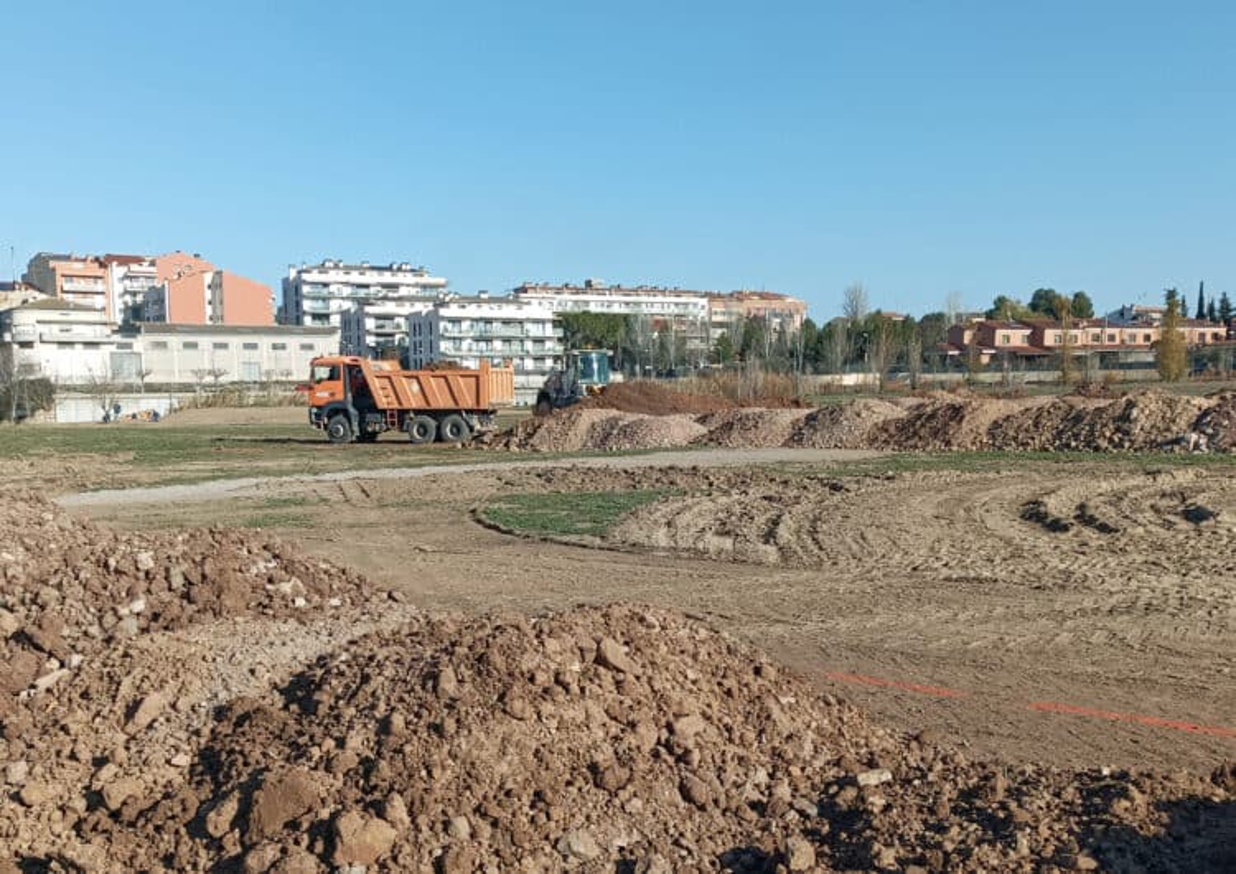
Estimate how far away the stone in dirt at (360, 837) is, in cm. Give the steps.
Endpoints: (333, 837), (396, 837)
True size ≈ 29.7 cm
Size in the image = 396 − 333 = 63 px
Focal length ≈ 1160 px
Depth = focal length × true size / size in the image = 1160 × 29.7 / 63 = 546.9 cm
